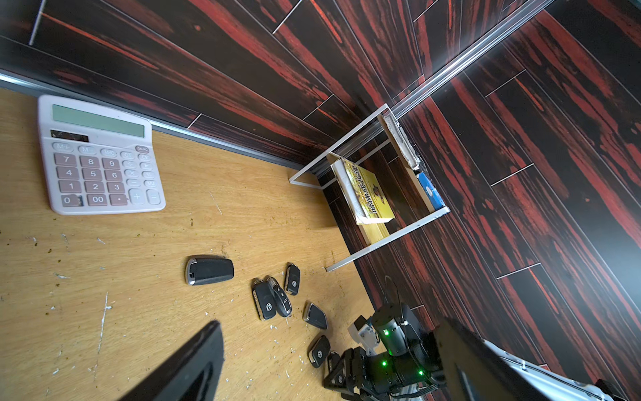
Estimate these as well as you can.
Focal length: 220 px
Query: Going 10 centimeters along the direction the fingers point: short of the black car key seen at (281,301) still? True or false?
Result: True.
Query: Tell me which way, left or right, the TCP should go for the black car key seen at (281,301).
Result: Left.
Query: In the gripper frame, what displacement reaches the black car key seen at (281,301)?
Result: 9.4 centimeters left; 28.1 centimeters down; 25.7 centimeters forward.
